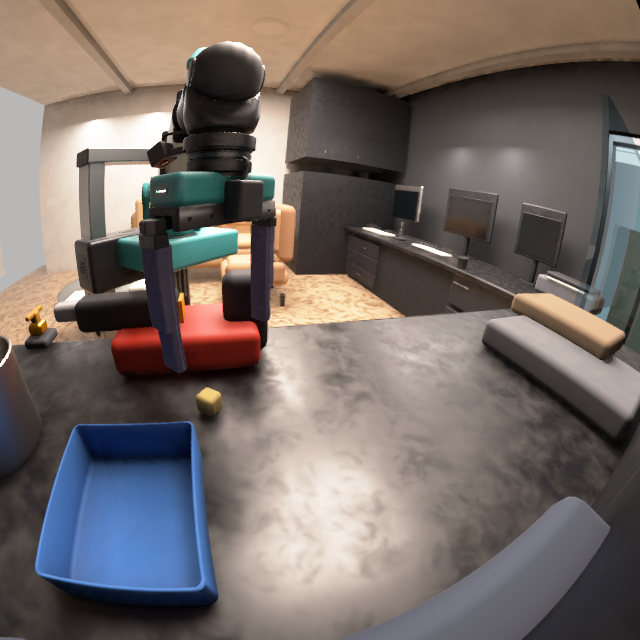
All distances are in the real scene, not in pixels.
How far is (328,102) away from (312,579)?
173.94 inches

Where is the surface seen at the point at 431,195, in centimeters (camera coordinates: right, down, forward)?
(155.2, -173.3, 366.2)

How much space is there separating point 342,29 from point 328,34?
0.633 ft

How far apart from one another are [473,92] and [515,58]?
3.122 feet

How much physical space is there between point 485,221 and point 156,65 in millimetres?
4591

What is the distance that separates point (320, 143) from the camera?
3495 millimetres

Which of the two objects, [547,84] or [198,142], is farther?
[547,84]

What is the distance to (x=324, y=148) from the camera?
11.624ft

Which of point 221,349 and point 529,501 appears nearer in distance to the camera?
point 529,501

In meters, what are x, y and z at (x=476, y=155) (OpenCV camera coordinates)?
(1.859, -1.954, 2.788)

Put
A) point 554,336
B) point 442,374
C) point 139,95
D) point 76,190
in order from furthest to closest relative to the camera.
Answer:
1. point 76,190
2. point 139,95
3. point 554,336
4. point 442,374

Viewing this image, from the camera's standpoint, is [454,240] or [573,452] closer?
[573,452]

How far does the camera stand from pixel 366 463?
28.2 centimetres

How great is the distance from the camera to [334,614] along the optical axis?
0.14 meters

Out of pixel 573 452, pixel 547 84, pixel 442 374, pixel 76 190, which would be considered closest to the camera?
pixel 573 452

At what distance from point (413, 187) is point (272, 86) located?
3.00 m

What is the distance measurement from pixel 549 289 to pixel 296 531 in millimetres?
2285

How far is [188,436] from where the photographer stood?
0.826 feet

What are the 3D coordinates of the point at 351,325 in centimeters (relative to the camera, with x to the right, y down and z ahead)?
(6.4, 1.1, 59.5)

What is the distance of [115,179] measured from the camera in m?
3.65

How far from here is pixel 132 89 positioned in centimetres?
306.7

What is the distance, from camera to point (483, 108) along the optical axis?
2482 mm

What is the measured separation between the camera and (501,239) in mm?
2703
